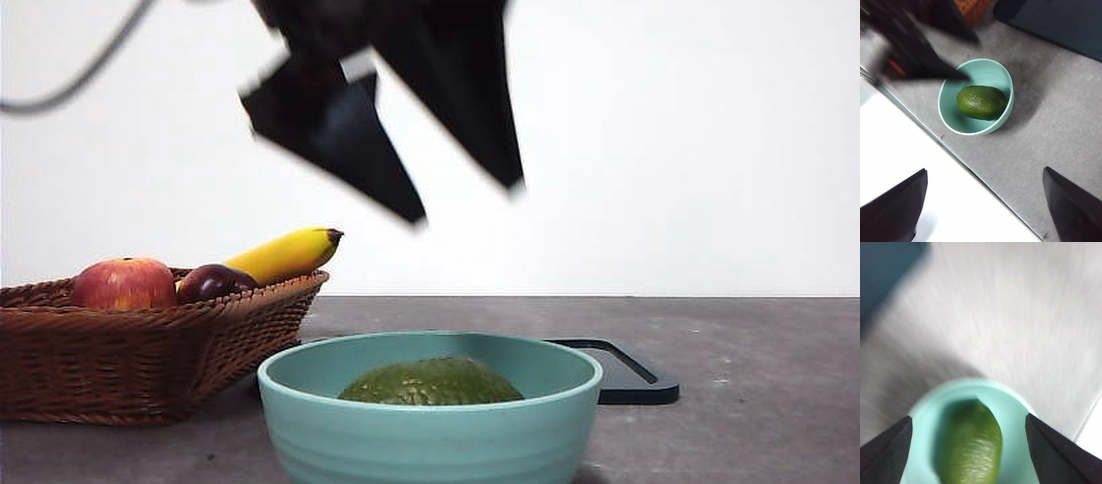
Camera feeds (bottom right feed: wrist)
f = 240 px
In the pointing direction, the distance still to close between the jaws and the avocado at <971, 453> is 4.4 cm.
